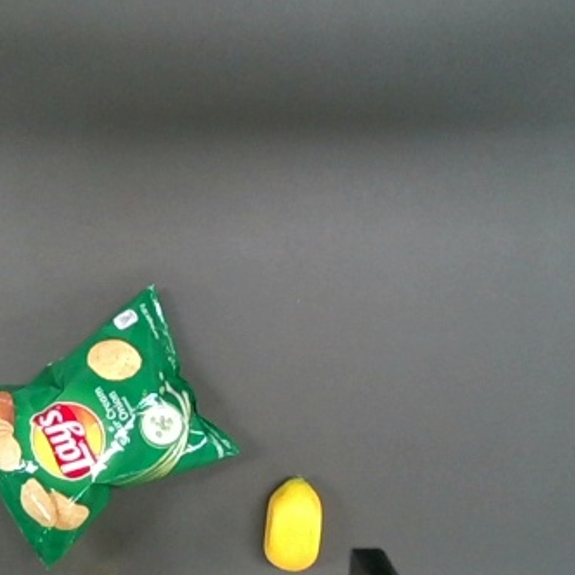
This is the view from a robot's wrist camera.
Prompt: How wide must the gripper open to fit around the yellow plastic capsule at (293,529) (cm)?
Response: 4.5 cm

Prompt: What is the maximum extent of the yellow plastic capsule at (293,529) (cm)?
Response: 8.0 cm

